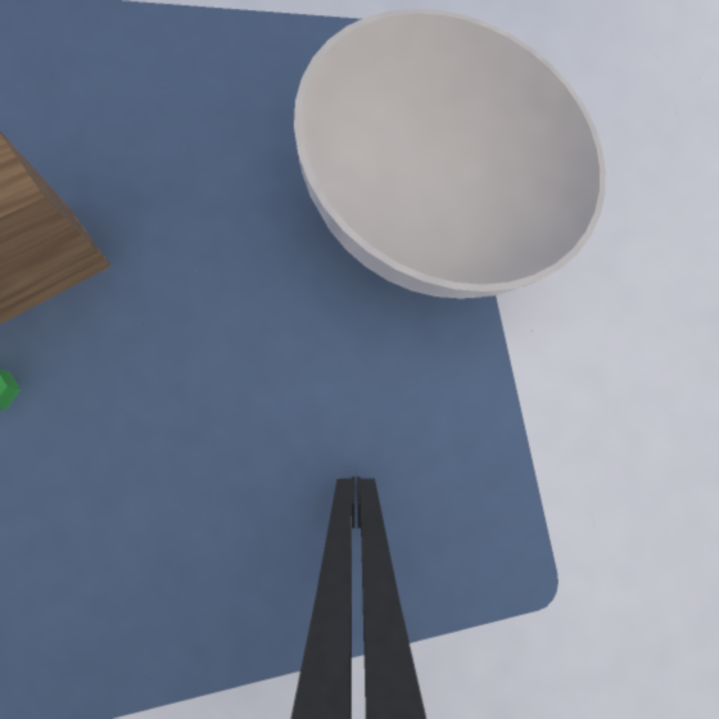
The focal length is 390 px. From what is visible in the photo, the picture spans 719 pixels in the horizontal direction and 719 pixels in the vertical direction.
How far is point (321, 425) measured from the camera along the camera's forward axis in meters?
0.18

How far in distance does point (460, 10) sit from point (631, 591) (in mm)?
359

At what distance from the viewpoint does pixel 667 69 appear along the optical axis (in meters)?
0.28

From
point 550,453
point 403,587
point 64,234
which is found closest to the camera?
point 64,234

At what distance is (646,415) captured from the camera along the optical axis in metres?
0.21

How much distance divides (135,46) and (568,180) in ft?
0.79

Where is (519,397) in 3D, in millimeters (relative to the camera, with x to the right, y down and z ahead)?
(84, 20, 204)

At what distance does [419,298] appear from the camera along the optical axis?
8.15 inches

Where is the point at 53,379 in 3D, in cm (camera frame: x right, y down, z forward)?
(-13.2, 0.9, 16.8)

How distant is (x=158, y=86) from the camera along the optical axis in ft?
0.69

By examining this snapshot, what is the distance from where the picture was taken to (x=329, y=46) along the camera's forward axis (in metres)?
0.17

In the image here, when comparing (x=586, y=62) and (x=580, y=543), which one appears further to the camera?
(x=586, y=62)

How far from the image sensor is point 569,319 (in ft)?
0.72

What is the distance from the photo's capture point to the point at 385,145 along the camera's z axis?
0.22 metres

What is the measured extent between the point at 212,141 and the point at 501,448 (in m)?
0.22

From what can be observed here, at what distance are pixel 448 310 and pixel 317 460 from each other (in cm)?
10.3

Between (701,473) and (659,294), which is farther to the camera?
(659,294)

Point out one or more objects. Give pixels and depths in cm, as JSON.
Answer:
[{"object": "bowl", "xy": [447, 153], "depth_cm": 22.5}]
